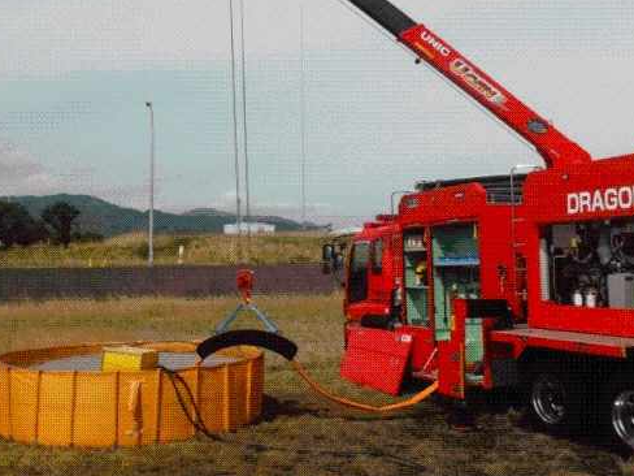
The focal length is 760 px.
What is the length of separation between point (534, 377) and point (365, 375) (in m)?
3.85

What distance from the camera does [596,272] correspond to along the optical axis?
8500mm

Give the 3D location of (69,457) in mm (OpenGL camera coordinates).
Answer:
(-2636, -2331, -8098)

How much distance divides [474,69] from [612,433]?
680 cm

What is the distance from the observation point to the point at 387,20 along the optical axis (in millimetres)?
13409

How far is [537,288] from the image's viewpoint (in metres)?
9.25

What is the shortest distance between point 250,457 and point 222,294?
19256 millimetres

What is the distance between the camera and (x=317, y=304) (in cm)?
2562

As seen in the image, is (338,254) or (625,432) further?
(338,254)

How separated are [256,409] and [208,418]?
3.19 feet

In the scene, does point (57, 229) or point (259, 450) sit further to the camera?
point (57, 229)

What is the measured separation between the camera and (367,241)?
14.2 meters

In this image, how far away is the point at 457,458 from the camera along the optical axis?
26.7 ft

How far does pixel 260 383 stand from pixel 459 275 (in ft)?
12.5

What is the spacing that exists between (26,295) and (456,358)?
18.6 metres

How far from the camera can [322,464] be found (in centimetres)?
785

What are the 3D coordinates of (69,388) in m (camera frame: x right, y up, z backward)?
(-2.75, -1.67, -8.43)

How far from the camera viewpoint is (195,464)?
7.82 metres

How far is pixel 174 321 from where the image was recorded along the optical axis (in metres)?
21.4

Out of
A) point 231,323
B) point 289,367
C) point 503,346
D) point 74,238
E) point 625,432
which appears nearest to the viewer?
point 625,432

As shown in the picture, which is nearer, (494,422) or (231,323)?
(494,422)

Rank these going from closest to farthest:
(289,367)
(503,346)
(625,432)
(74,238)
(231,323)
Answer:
(625,432) < (503,346) < (289,367) < (231,323) < (74,238)

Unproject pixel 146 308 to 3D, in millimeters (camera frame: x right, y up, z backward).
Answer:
(-5414, -2243, -24013)
